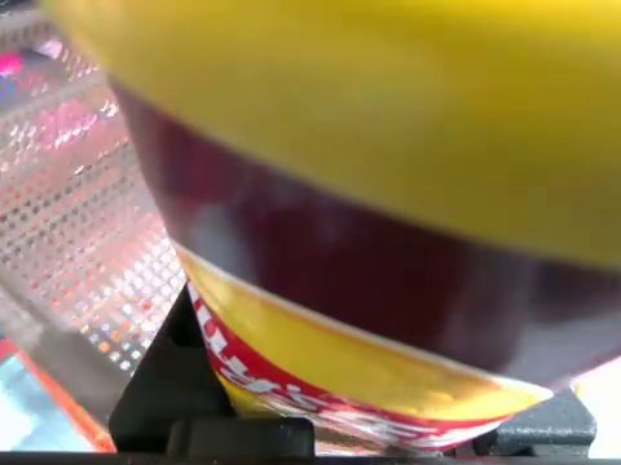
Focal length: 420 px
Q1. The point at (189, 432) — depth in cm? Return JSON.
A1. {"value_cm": 7}

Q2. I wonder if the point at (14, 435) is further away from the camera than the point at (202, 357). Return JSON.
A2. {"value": true}

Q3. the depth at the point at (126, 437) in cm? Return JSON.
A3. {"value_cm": 7}

